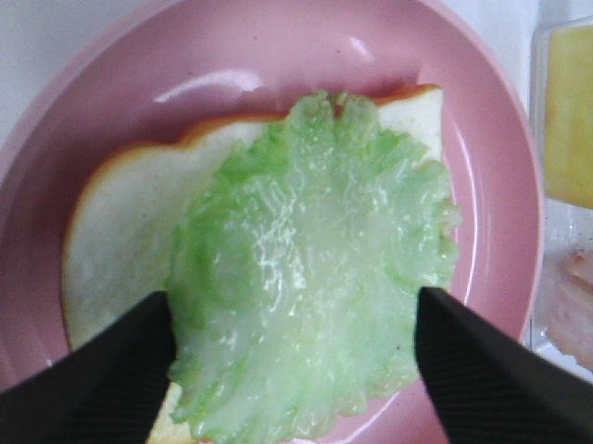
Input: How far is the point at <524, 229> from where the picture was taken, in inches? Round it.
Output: 8
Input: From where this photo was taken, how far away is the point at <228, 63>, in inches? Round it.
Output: 5
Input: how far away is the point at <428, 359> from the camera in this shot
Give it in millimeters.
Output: 113
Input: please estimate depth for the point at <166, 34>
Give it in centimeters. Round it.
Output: 12
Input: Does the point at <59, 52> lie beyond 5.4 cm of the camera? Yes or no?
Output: Yes.
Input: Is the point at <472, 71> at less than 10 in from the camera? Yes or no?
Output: Yes.
